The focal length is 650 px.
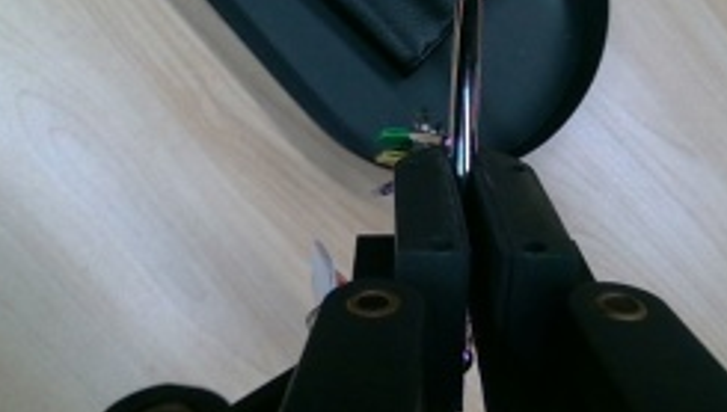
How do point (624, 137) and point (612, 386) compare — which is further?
point (624, 137)

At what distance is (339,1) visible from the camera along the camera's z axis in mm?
288

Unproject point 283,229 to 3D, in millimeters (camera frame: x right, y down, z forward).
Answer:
(-37, 11, 311)

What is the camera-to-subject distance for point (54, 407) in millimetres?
311

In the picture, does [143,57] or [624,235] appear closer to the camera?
[143,57]

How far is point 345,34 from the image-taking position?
0.30 meters

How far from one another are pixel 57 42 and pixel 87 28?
1.5cm

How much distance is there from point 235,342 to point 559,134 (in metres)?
0.19

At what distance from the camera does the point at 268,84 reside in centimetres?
30.6

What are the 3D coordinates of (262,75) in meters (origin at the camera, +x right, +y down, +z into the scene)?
(-0.047, -0.062, 0.305)

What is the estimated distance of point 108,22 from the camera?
0.983 ft

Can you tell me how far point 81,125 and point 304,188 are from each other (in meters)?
0.10

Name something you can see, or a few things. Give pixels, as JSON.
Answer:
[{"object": "thin silver metal ring", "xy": [467, 45]}]

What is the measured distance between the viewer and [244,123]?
1.005 ft

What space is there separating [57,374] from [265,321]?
9.7 centimetres

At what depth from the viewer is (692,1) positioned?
1.034 feet

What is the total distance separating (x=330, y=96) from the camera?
1.004ft
